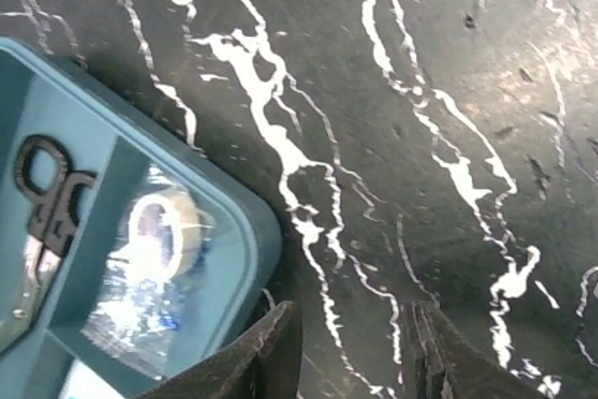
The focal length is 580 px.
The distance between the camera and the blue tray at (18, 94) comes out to 25.6 cm.
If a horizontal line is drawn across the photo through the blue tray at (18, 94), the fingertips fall below it.
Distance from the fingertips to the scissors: 19.1 cm.
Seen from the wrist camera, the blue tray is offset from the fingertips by 15.3 cm to the left.
